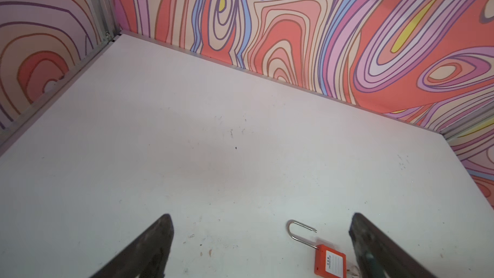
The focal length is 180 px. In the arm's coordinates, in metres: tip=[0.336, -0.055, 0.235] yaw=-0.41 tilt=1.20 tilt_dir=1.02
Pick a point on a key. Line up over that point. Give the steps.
Key: pixel (351, 271)
Spot straight below the gripper: (205, 267)
Offset right in the image: about 0.244 m
Offset up in the image: about -0.001 m
Image right, in the arm's axes = (cos(yaw), sin(yaw)) = (cos(-0.41), sin(-0.41)) = (0.917, -0.399)
Image up, in the arm's axes = (-sin(yaw), cos(yaw)) = (0.399, 0.917)
Move = offset right * image right + offset up * image up = 0.244 * (0.917, -0.399) + (-0.001) * (0.399, 0.917) = (0.223, -0.098) m
New position = tip + move = (0.336, -0.055) + (0.223, -0.098) = (0.559, -0.153) m
Distance to move = sqrt(0.223^2 + (-0.098)^2) = 0.244 m
Lined up to begin with (within 0.02 m)? 0.244 >= 0.02, so no
